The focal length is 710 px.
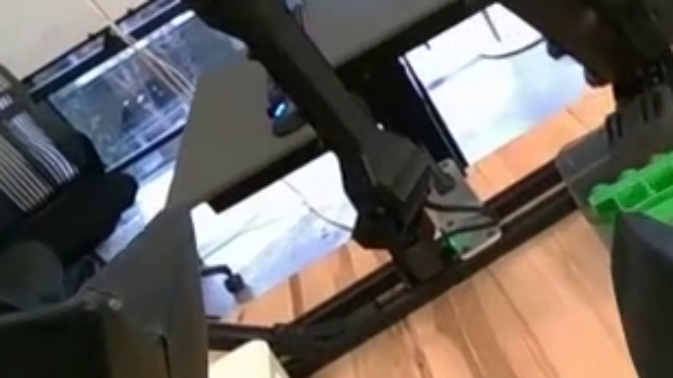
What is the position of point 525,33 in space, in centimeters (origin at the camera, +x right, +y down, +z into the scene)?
(81.8, -66.8, 295.0)

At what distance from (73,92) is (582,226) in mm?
2953

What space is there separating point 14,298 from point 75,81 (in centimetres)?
133.1

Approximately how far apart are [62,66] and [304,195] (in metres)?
1.251

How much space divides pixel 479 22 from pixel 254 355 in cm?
282.4

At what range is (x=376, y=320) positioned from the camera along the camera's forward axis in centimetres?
75.8

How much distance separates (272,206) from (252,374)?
2.292 meters

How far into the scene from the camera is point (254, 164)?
1.110 m

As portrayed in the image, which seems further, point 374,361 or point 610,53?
point 374,361

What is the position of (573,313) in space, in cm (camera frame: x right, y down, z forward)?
(21.4, 11.2, 63.1)

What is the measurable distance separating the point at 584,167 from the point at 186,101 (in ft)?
9.348

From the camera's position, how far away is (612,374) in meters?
0.563

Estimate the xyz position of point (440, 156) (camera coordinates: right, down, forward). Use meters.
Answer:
(0.169, -0.053, 1.132)

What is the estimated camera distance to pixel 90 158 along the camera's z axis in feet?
9.275

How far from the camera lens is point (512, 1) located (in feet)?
1.460

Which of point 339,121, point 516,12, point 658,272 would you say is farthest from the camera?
point 339,121

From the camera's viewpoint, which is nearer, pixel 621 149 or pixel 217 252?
pixel 621 149

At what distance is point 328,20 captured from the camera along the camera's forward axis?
120.0 cm

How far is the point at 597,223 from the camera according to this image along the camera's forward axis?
1.973 ft

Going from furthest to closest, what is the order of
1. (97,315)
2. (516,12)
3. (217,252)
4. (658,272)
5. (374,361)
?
1. (217,252)
2. (374,361)
3. (516,12)
4. (658,272)
5. (97,315)

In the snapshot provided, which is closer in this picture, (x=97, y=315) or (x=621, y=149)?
(x=97, y=315)

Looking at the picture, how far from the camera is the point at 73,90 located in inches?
128.19

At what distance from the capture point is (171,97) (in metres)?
3.317
